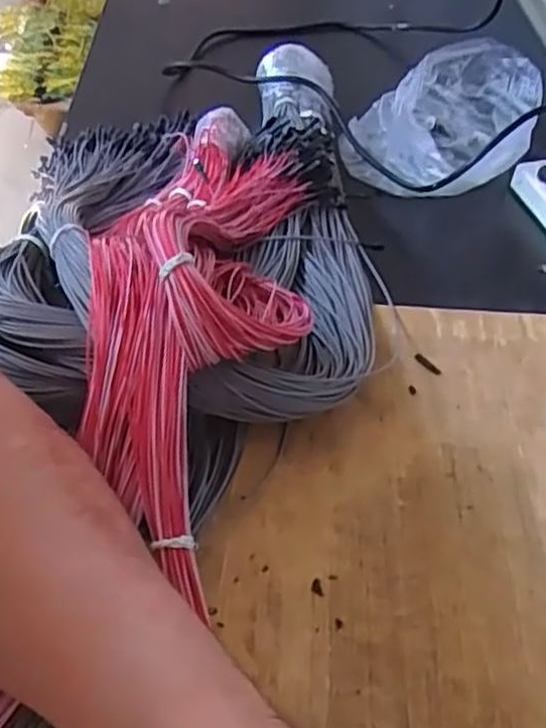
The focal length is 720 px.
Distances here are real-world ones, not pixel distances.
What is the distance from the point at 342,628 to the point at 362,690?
3.1 cm

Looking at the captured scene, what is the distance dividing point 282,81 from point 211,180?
21.2 cm

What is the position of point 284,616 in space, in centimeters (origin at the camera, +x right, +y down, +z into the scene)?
(0.6, 13.1, 37.4)

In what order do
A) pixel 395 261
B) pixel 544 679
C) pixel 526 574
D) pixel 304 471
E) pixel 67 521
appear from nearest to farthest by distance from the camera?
pixel 67 521 < pixel 544 679 < pixel 526 574 < pixel 304 471 < pixel 395 261

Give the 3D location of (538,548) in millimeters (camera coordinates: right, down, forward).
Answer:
(148, 103, 409)

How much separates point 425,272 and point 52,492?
54.2 centimetres

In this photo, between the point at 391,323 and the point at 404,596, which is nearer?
the point at 404,596

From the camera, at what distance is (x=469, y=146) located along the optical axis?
0.791m

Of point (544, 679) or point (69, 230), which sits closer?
point (544, 679)

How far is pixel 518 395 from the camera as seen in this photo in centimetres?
47.6

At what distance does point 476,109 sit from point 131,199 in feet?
1.339

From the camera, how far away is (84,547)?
0.297 metres

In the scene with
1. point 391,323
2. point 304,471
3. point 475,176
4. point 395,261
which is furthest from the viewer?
point 395,261

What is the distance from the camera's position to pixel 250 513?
0.417 metres

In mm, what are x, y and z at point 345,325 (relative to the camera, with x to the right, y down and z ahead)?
(49, -26, 491)

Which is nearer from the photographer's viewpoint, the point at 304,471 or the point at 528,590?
the point at 528,590

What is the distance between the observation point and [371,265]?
578mm

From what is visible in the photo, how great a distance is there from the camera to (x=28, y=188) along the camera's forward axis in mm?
1761

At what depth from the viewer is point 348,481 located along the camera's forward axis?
43.4cm

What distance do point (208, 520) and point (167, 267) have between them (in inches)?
5.79

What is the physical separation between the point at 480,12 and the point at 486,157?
686 millimetres

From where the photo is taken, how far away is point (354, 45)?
0.987 metres

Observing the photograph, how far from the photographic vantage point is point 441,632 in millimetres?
373
